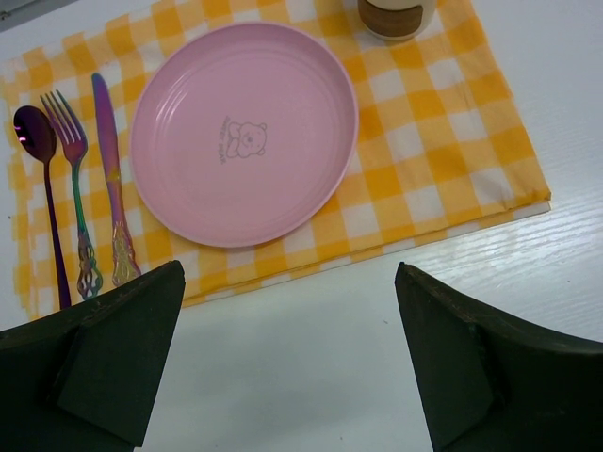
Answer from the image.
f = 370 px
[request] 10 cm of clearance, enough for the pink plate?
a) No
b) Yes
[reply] a)
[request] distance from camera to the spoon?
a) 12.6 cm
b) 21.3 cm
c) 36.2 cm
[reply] c)
